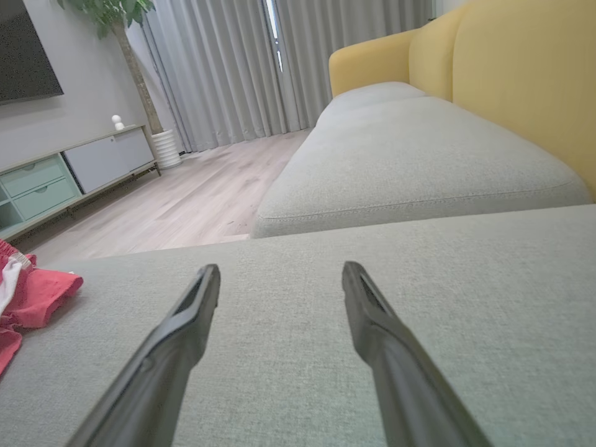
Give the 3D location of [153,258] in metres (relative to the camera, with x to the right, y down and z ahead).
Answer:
(-0.195, 0.047, 0.398)

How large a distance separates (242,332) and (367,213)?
13.62 inches

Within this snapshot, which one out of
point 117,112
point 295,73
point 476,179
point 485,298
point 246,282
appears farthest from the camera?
point 295,73

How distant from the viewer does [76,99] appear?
8.151ft

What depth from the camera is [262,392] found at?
0.175m

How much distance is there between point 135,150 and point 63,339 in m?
2.755

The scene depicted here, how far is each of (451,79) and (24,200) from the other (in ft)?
7.683

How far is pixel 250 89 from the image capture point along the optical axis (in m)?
3.501

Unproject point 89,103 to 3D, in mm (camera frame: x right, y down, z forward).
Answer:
(-1809, -1043, 2595)

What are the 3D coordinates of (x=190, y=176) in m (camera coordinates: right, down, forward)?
(-0.931, -0.406, 2.641)

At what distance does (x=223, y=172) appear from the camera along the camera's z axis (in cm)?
249.9

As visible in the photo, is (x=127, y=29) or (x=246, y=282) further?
(x=127, y=29)

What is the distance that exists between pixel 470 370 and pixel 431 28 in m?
1.933

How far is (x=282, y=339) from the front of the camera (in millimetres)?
212

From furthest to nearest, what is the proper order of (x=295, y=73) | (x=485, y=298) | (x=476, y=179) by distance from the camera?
(x=295, y=73) → (x=476, y=179) → (x=485, y=298)

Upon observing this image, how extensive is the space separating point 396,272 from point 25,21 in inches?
120.74

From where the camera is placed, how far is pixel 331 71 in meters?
2.590

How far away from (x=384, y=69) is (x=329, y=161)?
6.899 ft

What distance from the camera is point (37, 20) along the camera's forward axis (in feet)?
7.285

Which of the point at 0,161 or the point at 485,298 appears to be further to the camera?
the point at 0,161

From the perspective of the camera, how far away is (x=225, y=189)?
202.8cm

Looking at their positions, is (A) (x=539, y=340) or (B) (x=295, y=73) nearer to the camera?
(A) (x=539, y=340)

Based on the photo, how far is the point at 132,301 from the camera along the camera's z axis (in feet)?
0.988
